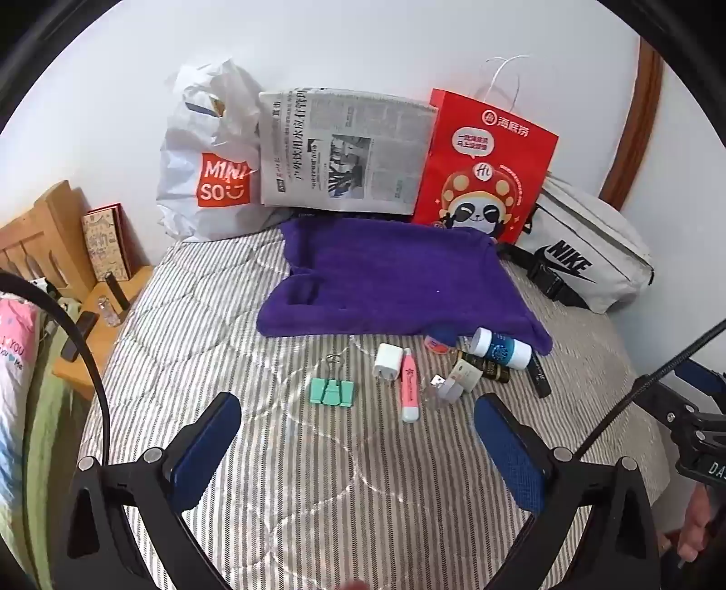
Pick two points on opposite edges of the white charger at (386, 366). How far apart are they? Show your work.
Actual size: about 3.7 cm
Endpoints: (383, 379), (392, 345)
Size in pixels = sqrt((392 - 383)^2 + (379 - 345)^2) = 35 px
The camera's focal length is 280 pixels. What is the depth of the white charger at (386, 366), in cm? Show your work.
Depth = focal length * actual size / size in pixels = 280 * 3.7 / 35 = 29.6 cm
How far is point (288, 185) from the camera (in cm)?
34.2
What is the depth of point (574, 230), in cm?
39.0
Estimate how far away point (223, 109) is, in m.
0.241
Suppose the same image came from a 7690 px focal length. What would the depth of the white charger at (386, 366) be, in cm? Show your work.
Depth = focal length * actual size / size in pixels = 7690 * 3.7 / 35 = 812.9 cm
